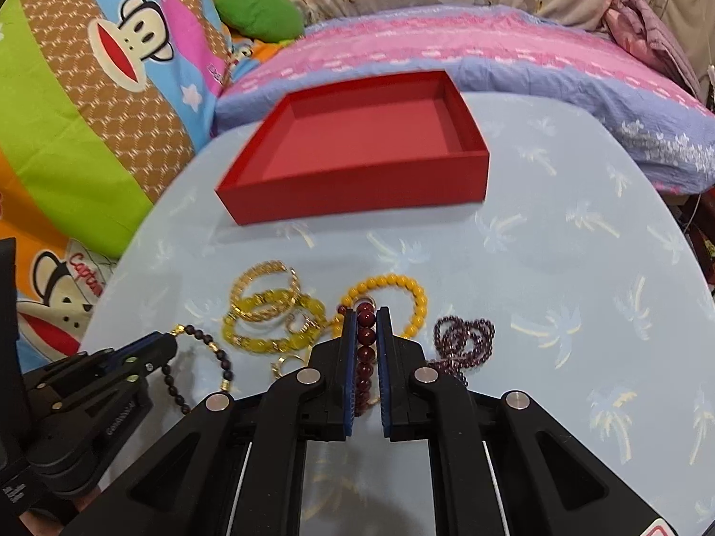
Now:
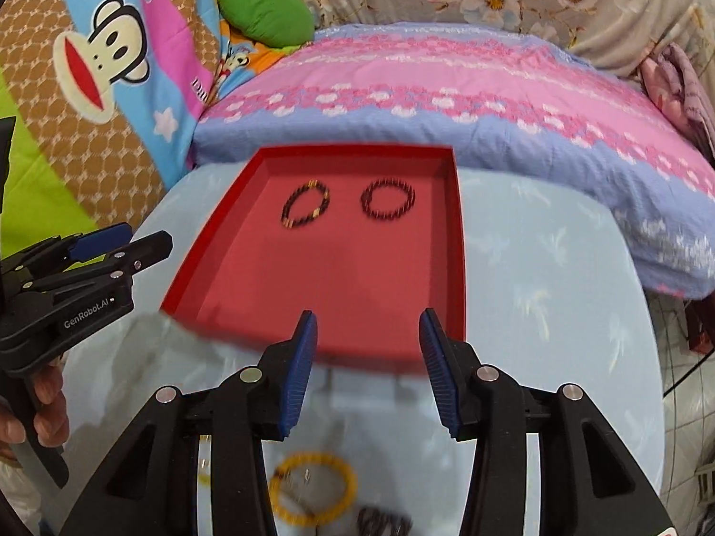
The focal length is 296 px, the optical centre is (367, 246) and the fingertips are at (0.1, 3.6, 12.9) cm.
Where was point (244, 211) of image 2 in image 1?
[277, 142]
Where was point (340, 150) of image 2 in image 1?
[355, 85]
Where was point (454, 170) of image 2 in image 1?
[450, 84]
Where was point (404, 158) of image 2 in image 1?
[408, 83]
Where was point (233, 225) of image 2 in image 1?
[270, 149]
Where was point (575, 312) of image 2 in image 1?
[573, 160]
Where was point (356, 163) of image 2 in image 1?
[369, 94]
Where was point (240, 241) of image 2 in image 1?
[278, 159]
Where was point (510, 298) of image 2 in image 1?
[515, 153]
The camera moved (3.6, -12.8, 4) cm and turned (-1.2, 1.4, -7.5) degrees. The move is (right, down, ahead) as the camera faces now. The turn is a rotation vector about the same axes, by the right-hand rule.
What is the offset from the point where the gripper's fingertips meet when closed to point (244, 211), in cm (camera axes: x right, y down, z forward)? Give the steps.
Same point in image 1: (277, 142)
Lens distortion: too large to triangulate
Estimated depth: about 32.6 cm
Right of the camera: about -14.5 cm
Down from the camera: about -4.1 cm
Offset = (right, down, depth) - fingertips = (-14.5, -4.1, 32.6) - (0.1, 3.6, 12.9) = (-14.6, -7.7, 19.7) cm
If I closed now, would that point be between the fingertips? no
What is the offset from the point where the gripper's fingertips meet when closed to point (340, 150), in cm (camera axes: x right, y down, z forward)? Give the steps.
Same point in image 1: (355, 85)
Lens distortion: too large to triangulate
Estimated depth: about 33.6 cm
Right of the camera: about -3.2 cm
Down from the camera: about -11.3 cm
Offset = (right, down, depth) - fingertips = (-3.2, -11.3, 33.6) - (0.1, 3.6, 12.9) = (-3.3, -14.9, 20.7) cm
If I closed now, would that point be between the fingertips? no
